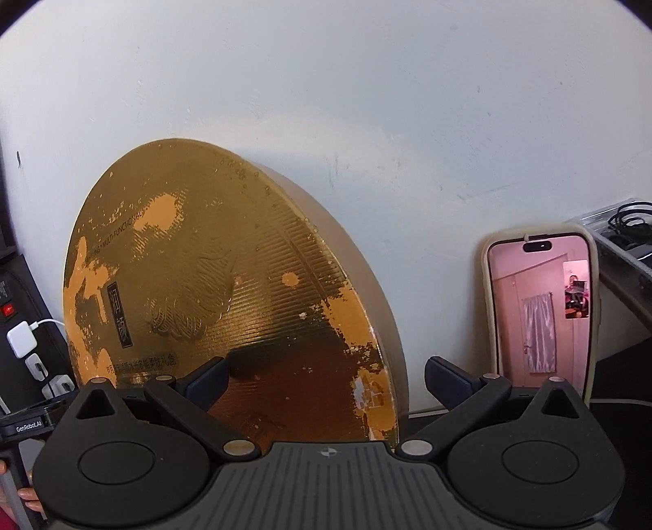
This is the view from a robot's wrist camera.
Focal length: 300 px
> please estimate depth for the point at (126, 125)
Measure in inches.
9.3 in
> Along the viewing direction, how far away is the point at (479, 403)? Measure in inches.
2.9 in
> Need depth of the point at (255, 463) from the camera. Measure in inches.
2.1 in
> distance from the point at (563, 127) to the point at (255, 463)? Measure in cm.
28.2 cm
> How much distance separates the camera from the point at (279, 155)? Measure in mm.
226 mm
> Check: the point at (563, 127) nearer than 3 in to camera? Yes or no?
no
